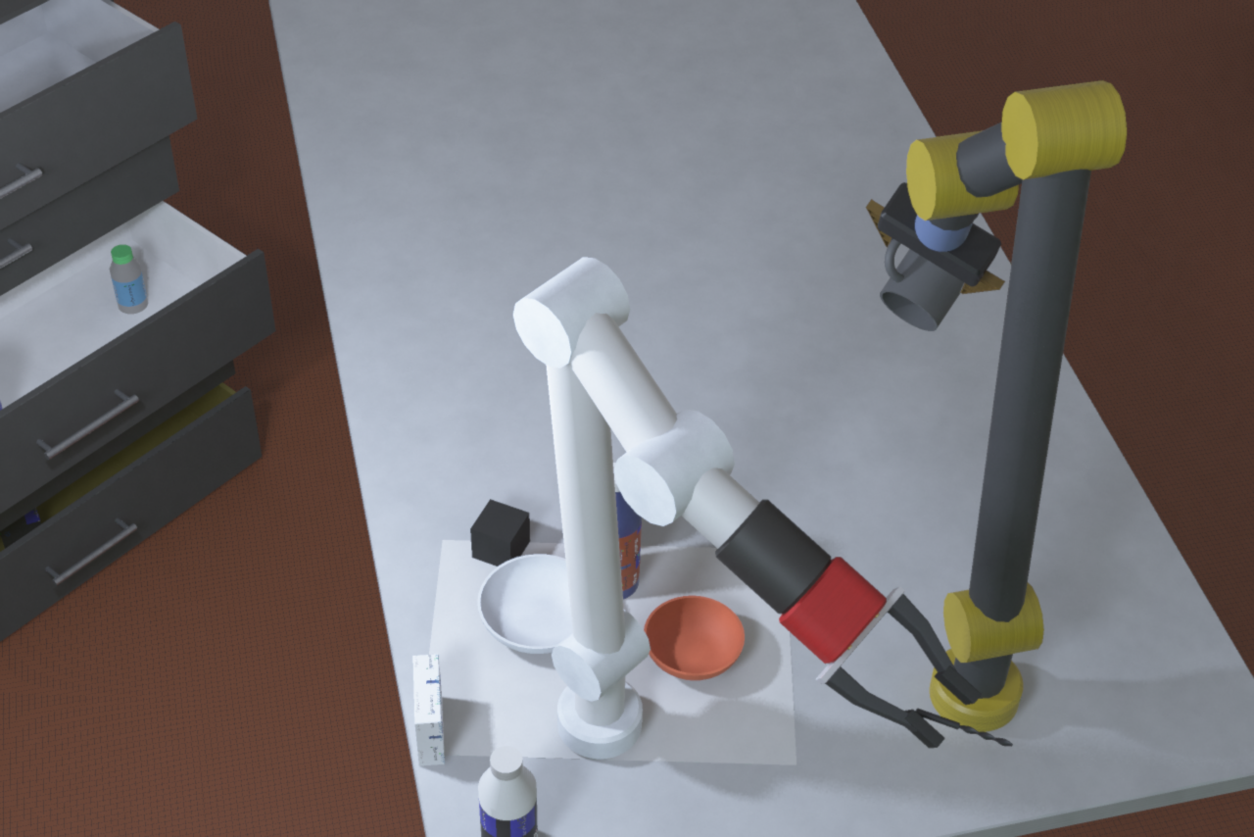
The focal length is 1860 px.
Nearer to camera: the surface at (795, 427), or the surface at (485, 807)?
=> The surface at (485, 807)
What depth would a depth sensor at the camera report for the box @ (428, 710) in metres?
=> 1.85 meters
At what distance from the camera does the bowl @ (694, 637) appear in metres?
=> 2.01 meters
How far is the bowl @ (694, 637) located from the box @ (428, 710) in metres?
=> 0.32 meters
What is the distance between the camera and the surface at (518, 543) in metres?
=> 2.07 meters
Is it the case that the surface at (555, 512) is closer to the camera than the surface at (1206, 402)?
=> Yes
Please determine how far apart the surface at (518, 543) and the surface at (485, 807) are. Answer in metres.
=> 0.39 meters
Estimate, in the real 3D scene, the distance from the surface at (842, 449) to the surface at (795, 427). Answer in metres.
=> 0.06 meters
